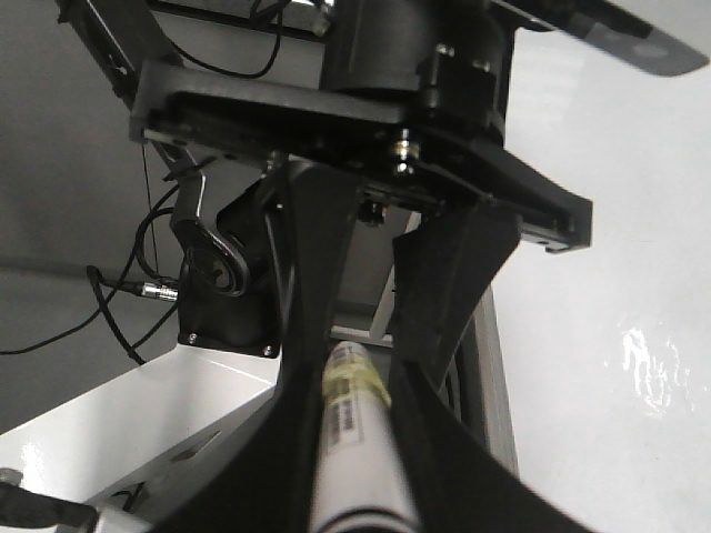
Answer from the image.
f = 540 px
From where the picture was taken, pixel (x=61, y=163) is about 130.4cm away.
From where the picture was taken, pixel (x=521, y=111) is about 62.9cm away.
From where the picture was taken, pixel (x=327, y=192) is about 15.5cm away.
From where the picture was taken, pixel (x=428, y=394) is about 9.7cm away.
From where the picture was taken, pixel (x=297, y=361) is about 14.6cm away.
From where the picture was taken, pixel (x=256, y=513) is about 6.4cm away.
